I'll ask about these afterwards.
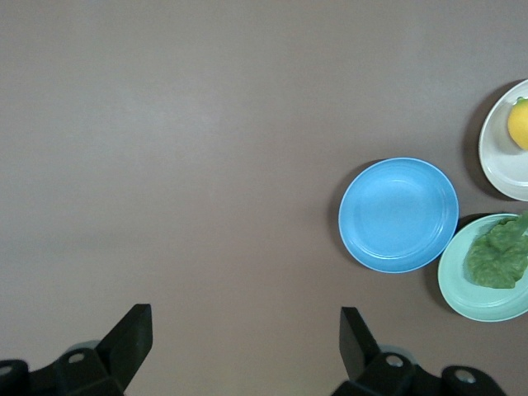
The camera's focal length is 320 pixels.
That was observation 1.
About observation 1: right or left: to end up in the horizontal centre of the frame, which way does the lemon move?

left

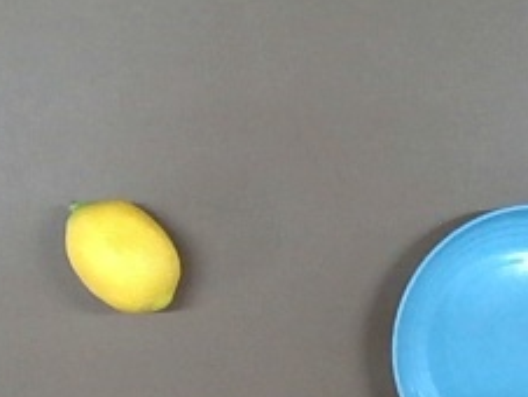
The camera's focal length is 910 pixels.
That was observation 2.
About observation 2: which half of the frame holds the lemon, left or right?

left

